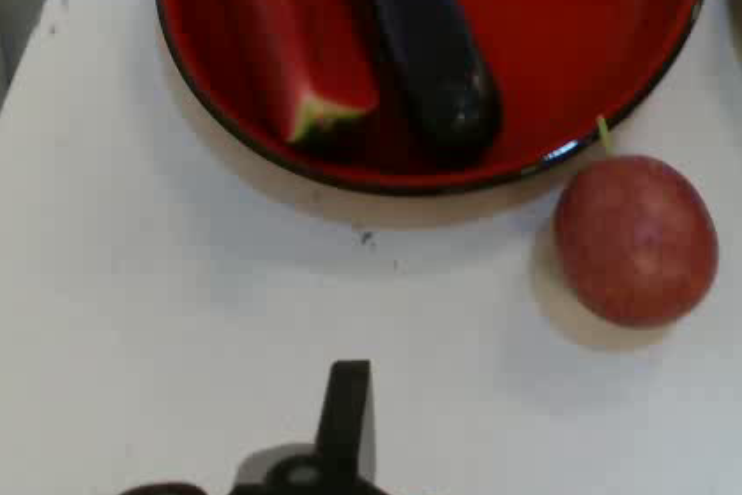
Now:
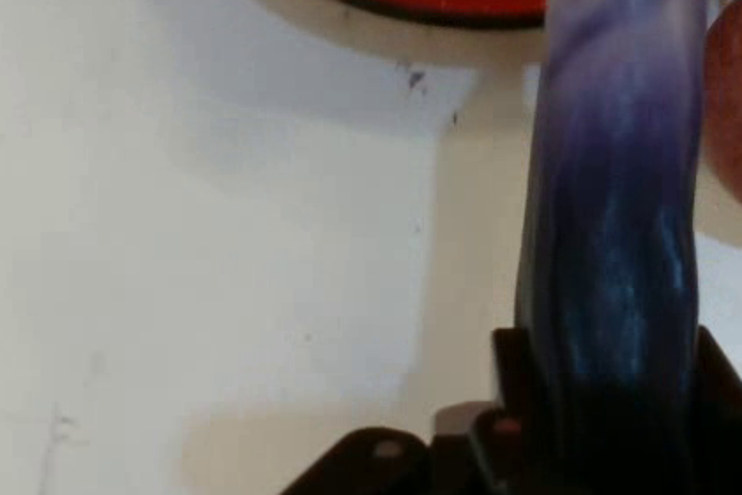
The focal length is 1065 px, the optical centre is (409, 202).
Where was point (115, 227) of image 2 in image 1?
[143, 349]
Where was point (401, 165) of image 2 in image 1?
[356, 297]
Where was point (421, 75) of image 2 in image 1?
[370, 234]
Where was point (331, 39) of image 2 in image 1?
[305, 211]
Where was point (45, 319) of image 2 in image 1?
[87, 419]
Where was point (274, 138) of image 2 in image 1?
[263, 281]
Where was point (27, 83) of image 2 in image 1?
[81, 247]
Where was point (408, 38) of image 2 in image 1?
[361, 208]
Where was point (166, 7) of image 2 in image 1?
[187, 191]
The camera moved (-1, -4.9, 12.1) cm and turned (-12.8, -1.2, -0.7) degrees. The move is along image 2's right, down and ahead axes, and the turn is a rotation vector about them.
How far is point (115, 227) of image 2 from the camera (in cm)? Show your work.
Same point in image 1: (143, 349)
Lens distortion: small
With the camera's turn undone = (143, 349) rotated by (12.8, 1.2, 0.7) degrees = (168, 107)
Shift in y = 107 − 227 = -120 px
Pixels from centre = 107 − 202 = -95 px
Depth = (focal length × move down − pixels from centre × move ahead) / shift = (1065 × (-4.9) − (-95) × 12.1) / (-120) = (-5218.5 − (-1149.5)) / (-120) = -4069 / (-120) = 33.9 cm
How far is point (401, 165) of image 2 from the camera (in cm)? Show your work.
Same point in image 1: (356, 297)
Lens distortion: small
With the camera's turn undone = (356, 297) rotated by (12.8, 1.2, 0.7) degrees = (379, 57)
Shift in y = 57 − 165 = -108 px
Pixels from centre = 57 − 202 = -145 px
Depth = (focal length × move down − pixels from centre × move ahead) / shift = (1065 × (-4.9) − (-145) × 12.1) / (-108) = (-5218.5 − (-1754.5)) / (-108) = -3464 / (-108) = 32.1 cm
